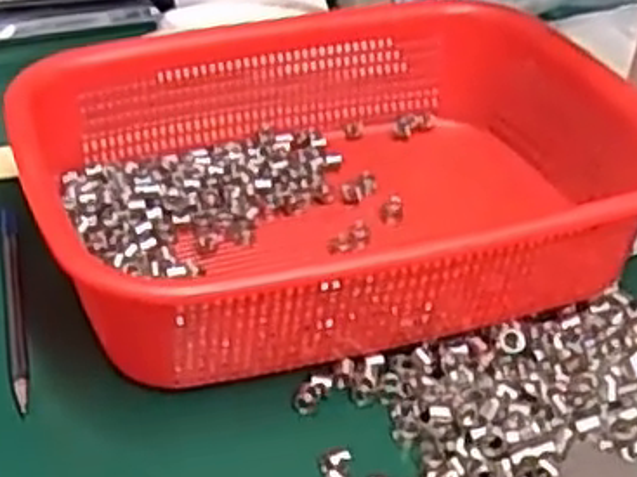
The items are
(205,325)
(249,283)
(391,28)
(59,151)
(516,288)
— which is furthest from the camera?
(391,28)

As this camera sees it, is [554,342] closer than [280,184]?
Yes

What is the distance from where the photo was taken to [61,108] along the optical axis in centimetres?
53.1

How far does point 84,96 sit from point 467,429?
25.6cm

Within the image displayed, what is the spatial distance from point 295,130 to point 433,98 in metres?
0.080

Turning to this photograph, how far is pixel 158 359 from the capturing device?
1.438 feet

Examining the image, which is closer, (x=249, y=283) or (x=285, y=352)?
(x=249, y=283)

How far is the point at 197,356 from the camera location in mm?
438

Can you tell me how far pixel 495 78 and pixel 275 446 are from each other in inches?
10.47

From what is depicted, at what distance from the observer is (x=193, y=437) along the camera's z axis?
1.401 ft

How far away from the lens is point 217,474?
410 millimetres

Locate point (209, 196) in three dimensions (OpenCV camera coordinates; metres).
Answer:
(-0.055, -0.021, 0.534)

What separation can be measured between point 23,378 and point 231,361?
0.286ft

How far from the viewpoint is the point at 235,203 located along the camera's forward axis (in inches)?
20.90

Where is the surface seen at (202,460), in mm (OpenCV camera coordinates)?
(-46, 88, 416)

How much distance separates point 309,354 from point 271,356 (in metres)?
0.017

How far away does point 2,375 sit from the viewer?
1.465ft

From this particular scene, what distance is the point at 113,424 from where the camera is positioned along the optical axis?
16.95 inches

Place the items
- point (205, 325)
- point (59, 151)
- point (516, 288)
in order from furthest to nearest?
point (59, 151)
point (516, 288)
point (205, 325)

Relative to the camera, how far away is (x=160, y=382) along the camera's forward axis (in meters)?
0.443

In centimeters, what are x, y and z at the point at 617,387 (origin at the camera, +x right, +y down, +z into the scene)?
(11.5, 5.8, 42.9)

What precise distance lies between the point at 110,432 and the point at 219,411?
46 millimetres

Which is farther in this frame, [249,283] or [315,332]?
[315,332]
